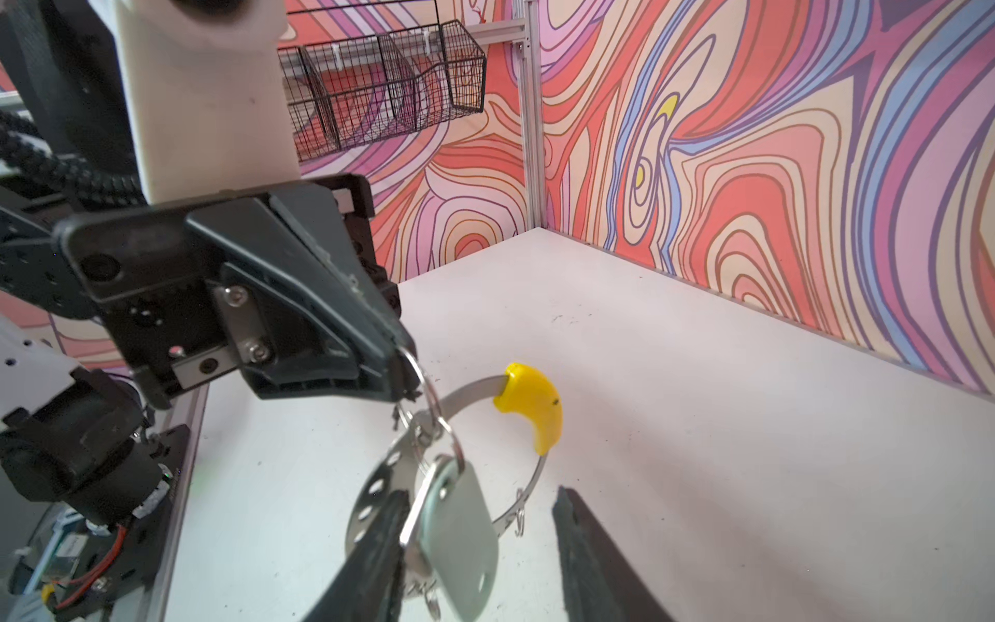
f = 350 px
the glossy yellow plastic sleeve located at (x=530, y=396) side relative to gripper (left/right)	Right
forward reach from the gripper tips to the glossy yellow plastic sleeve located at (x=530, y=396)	37 millimeters
